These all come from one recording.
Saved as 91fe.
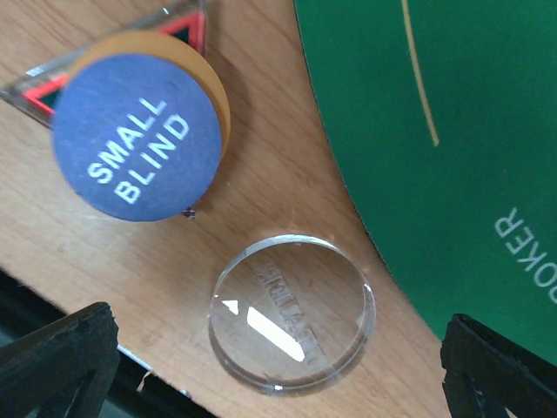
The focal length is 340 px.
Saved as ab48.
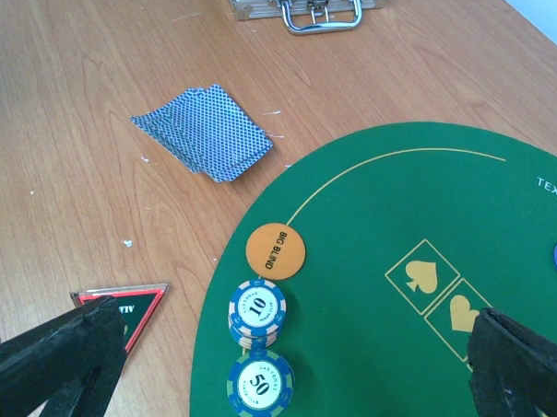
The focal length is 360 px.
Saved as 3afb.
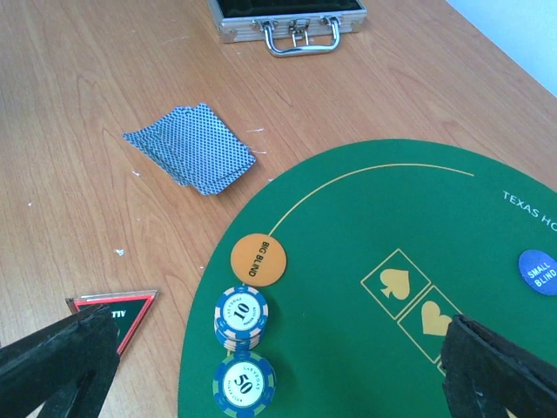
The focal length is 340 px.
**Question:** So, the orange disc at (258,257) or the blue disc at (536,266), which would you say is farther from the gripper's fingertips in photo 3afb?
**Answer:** the blue disc

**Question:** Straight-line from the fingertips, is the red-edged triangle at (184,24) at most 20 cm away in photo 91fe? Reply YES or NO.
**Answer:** YES

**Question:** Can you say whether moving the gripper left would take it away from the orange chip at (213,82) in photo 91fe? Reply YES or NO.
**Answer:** NO

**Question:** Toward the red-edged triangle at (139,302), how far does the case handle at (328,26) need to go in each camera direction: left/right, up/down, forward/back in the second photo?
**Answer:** 15.8 cm left, then 28.9 cm down, then 17.8 cm back

